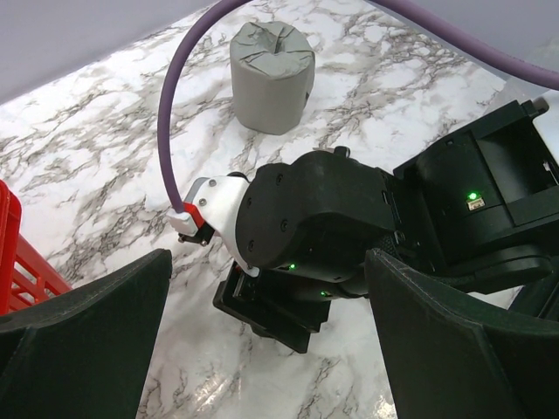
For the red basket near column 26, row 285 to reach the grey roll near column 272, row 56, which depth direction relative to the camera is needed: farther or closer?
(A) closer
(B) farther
(B)
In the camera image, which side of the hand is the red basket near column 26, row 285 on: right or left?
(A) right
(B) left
(B)
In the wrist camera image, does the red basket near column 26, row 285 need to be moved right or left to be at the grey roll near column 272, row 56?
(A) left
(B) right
(B)
